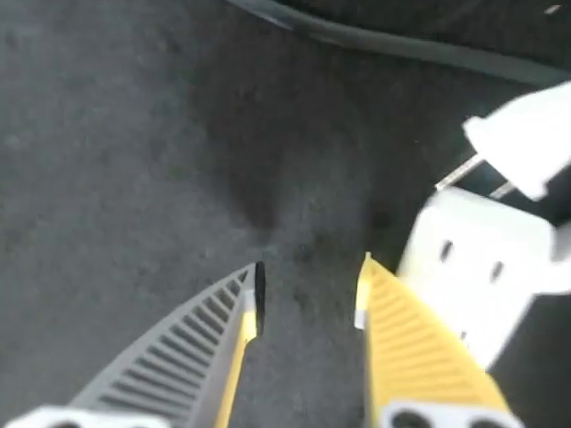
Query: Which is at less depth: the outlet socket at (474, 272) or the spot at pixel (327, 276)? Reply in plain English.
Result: The closer one is the outlet socket at (474, 272).
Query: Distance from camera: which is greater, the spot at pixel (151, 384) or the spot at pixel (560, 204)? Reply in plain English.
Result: It would be the spot at pixel (560, 204).
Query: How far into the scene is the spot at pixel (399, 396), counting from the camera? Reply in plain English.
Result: Its depth is about 8.4 cm.
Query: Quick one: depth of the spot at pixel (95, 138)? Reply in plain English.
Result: 12.2 cm from the camera.
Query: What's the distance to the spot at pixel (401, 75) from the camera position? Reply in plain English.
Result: I'd say 11.4 cm.
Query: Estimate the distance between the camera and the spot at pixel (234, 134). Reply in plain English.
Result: Somewhere near 12.1 cm.
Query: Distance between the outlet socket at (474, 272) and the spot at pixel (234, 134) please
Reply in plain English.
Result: I get 7.1 cm.
